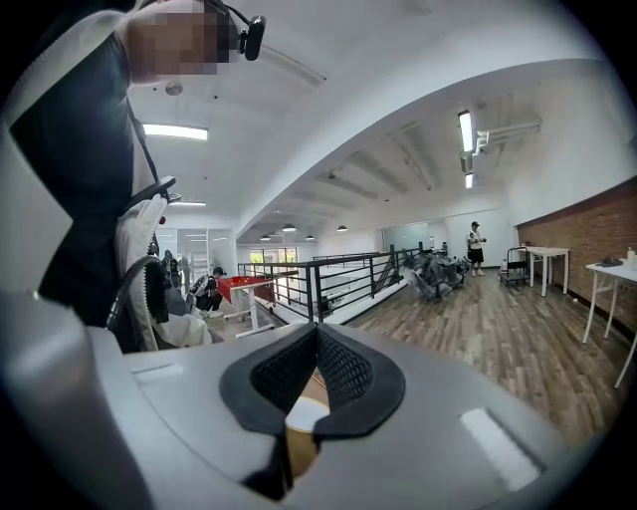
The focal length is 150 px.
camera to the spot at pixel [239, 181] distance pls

424.8 centimetres.

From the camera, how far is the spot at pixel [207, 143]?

243.9 centimetres.

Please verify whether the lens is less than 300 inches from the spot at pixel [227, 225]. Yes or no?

Yes.

